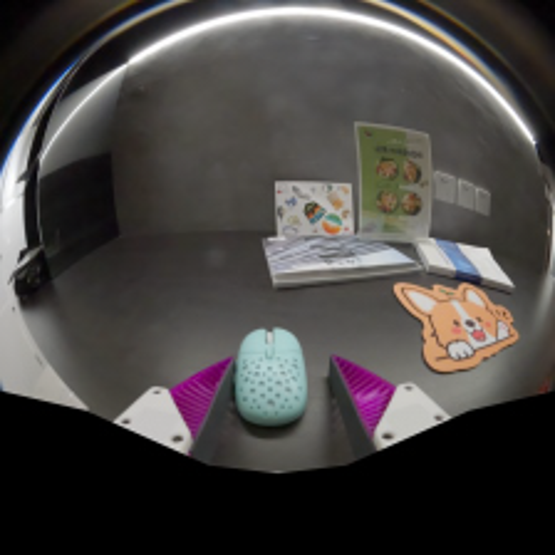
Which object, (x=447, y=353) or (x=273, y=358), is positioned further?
(x=447, y=353)

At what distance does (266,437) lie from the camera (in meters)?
0.13

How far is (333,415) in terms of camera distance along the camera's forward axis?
147 mm

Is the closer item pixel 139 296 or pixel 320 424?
pixel 320 424

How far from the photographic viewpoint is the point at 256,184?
0.58 m

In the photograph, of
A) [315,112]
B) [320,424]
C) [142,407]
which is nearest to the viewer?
[142,407]

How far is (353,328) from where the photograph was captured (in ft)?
0.81

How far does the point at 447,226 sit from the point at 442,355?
1.822 feet

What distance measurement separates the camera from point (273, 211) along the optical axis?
0.61 meters

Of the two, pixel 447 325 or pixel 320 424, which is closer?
pixel 320 424

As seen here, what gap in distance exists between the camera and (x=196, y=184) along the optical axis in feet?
2.00

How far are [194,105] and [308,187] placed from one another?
1.549 ft

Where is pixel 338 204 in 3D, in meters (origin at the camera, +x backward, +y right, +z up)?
(-0.547, 0.162, 0.195)

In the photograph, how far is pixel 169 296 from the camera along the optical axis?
322mm

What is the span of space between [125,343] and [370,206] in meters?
0.57

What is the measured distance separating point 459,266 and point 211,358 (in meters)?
0.51

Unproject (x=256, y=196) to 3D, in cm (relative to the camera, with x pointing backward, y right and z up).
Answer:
(-60.1, -6.3, 23.3)

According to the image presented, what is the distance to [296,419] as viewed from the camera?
0.15 meters

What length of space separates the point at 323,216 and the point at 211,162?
372mm

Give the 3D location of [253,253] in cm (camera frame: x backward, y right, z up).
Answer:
(-47.7, -5.3, 5.1)

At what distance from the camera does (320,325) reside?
25.4cm

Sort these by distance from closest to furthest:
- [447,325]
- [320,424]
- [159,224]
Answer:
[320,424] < [447,325] < [159,224]

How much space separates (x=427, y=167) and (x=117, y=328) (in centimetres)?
73.2
